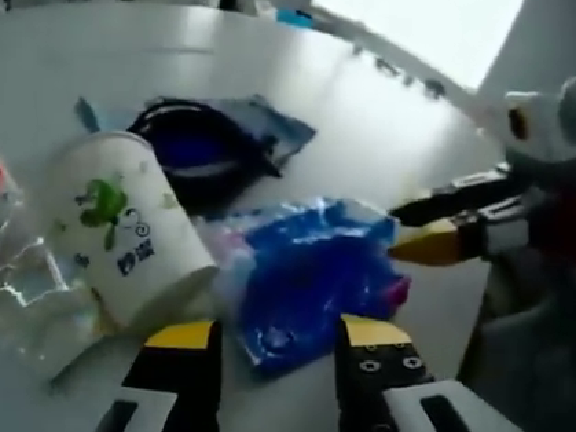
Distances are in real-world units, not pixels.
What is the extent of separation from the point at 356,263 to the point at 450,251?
63mm

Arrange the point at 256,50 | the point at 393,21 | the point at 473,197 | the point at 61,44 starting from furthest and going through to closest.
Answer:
1. the point at 393,21
2. the point at 256,50
3. the point at 61,44
4. the point at 473,197

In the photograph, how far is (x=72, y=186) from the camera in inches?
3.91

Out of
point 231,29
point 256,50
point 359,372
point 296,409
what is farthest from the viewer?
point 231,29

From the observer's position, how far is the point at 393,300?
0.183 m

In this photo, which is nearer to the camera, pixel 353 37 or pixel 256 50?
pixel 256 50

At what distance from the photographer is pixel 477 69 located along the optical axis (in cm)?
163.2

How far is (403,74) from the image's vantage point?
128.9 centimetres

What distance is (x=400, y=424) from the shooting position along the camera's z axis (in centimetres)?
5.3

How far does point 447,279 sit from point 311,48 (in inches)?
33.17

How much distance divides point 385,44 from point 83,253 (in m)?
2.509

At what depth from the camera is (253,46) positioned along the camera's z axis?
0.598 metres

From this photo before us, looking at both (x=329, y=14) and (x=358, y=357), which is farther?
(x=329, y=14)

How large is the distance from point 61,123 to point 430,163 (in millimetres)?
536

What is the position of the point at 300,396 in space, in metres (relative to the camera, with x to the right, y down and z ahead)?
(0.008, 0.096, 0.134)

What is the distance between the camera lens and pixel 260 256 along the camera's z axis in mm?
144

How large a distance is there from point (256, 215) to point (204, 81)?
248 mm

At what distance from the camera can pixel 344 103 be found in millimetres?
506

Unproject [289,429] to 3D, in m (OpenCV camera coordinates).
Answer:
(0.003, 0.108, 0.119)

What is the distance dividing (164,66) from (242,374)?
0.397 meters

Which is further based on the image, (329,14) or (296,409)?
(329,14)

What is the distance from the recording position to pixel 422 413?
0.055m

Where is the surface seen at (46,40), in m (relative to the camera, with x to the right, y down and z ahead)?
(-0.416, -0.298, 0.302)
